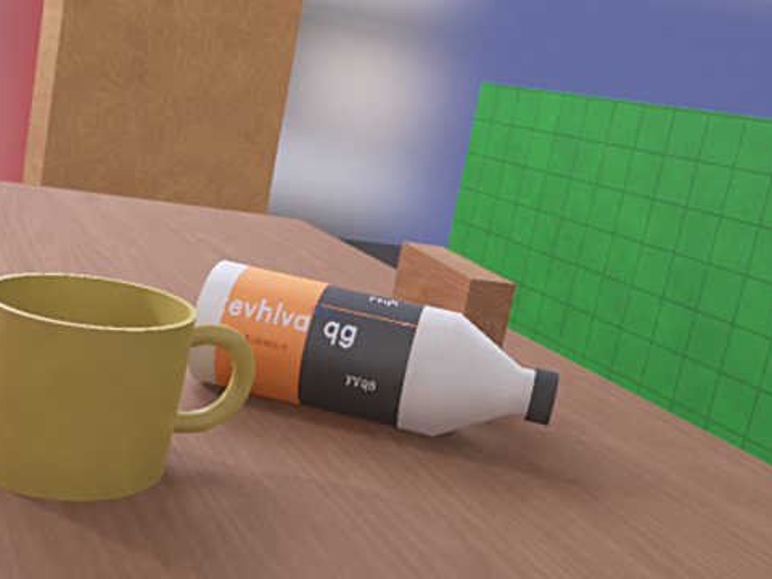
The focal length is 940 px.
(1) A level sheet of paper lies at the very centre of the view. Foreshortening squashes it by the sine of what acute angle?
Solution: Approx. 11°.
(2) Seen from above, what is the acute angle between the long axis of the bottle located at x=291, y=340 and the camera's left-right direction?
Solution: Approx. 9°.
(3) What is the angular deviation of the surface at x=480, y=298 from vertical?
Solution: Approx. 0°.
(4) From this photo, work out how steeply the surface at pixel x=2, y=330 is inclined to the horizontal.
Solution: Approx. 89°.
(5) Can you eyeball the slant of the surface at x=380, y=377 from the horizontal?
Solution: Approx. 90°.
